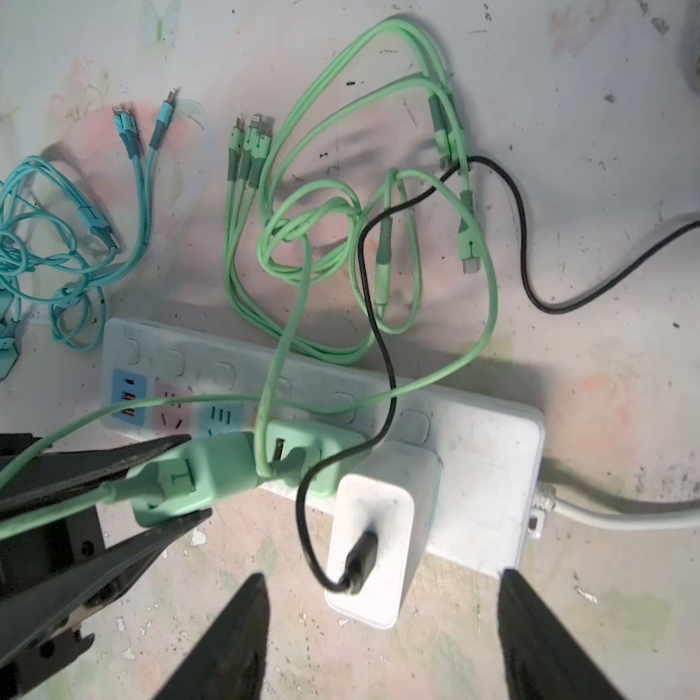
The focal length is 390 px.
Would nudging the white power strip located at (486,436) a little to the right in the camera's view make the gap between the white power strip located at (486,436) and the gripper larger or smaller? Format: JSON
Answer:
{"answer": "larger"}
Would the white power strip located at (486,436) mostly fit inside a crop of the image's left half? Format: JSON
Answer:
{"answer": "no"}
